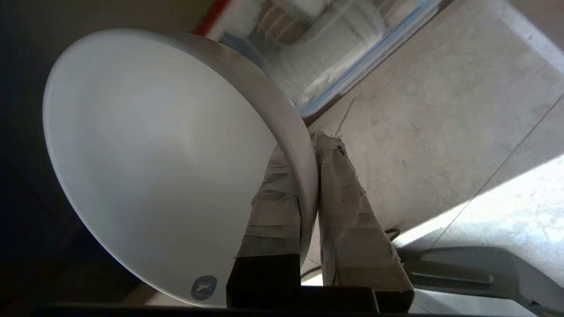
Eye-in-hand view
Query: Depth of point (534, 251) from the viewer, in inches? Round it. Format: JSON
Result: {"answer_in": 25}
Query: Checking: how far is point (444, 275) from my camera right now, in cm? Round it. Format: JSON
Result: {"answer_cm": 49}
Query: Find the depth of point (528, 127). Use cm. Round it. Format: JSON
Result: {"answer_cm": 55}
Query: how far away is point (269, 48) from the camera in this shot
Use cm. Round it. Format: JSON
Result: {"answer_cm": 39}
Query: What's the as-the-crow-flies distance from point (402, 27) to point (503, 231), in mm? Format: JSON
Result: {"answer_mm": 564}
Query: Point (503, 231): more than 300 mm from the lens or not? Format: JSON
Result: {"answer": true}
